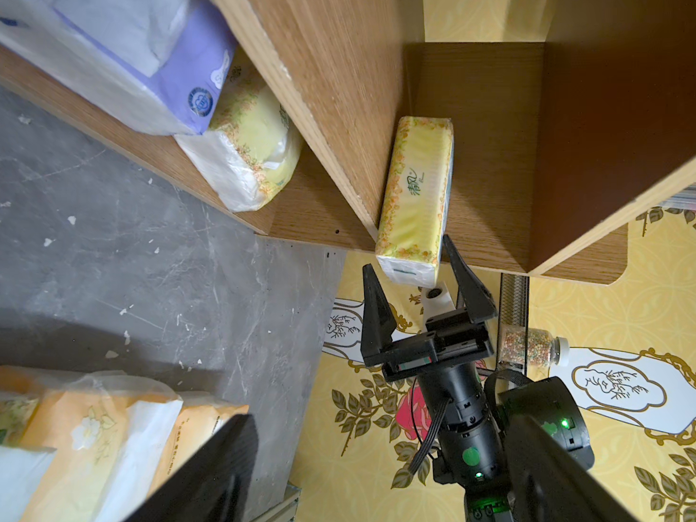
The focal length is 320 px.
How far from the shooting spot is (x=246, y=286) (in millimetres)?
403

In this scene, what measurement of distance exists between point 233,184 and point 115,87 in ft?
0.375

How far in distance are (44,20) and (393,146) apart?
215 mm

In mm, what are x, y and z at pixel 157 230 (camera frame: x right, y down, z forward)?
(-155, -24, 277)

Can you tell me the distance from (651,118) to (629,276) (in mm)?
718

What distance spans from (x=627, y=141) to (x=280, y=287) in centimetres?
42.0

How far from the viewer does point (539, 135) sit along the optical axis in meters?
0.322

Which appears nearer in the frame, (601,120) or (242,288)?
(601,120)

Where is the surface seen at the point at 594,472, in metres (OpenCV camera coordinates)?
(0.454, 0.366, 0.555)

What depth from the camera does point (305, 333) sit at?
23.08 inches

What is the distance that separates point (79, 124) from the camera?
19.8 cm

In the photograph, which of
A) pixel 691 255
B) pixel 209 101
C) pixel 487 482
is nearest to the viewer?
pixel 209 101

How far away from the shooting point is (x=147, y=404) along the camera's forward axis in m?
0.221

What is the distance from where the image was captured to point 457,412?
0.275m

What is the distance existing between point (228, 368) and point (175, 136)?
25.0 cm

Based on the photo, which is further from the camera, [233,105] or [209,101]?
[233,105]

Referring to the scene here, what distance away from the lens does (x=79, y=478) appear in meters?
0.188

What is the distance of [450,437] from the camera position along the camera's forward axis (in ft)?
0.922

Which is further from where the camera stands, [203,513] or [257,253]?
[257,253]

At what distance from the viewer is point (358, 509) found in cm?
63.0

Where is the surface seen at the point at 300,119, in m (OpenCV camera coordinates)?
(-0.020, -0.057, 0.137)

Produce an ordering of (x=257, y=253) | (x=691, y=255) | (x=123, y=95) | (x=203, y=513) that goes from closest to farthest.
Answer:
(x=203, y=513)
(x=123, y=95)
(x=257, y=253)
(x=691, y=255)

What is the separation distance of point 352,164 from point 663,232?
870 mm
